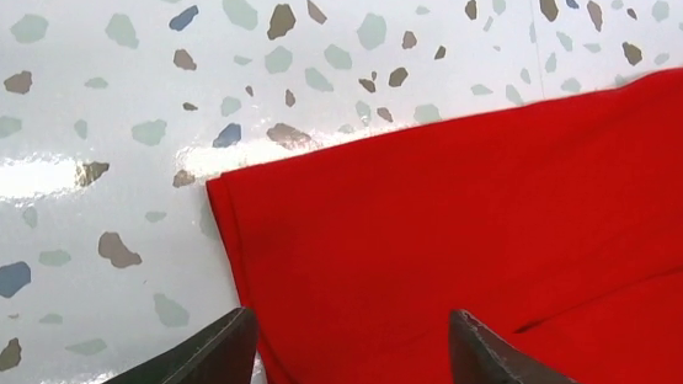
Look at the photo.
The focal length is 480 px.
> How far away along the pointing direction is the red cloth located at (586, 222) from the gripper fingertips? Reply in plain English.
Approx. 13.2 cm.
> Relative to my gripper, is the red cloth on the left or the right? Reply in plain English.
My answer: right.
